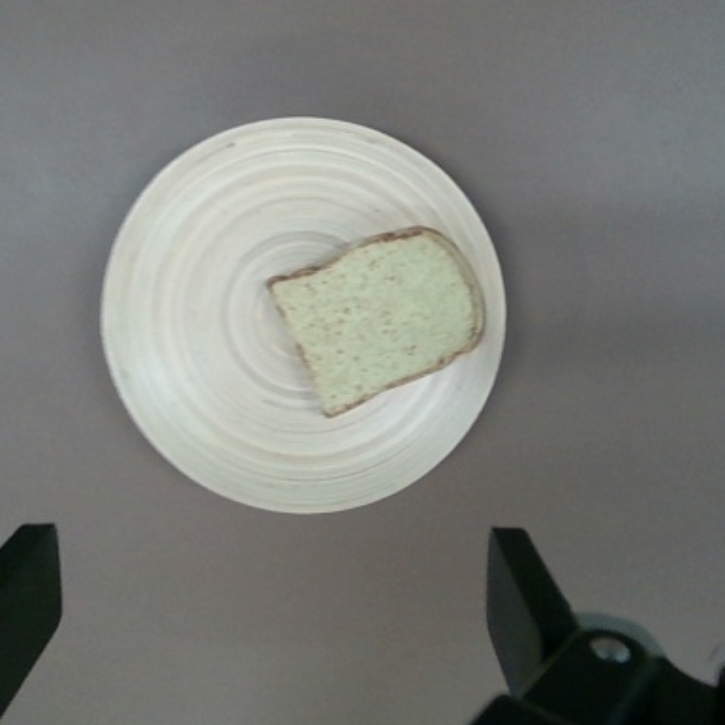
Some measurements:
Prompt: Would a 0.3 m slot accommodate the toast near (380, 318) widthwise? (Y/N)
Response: Y

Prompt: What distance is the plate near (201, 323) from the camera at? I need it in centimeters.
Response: ~57.0 cm

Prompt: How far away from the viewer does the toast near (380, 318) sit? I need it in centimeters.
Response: ~54.6 cm

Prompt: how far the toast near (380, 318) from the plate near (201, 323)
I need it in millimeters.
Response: ~139 mm

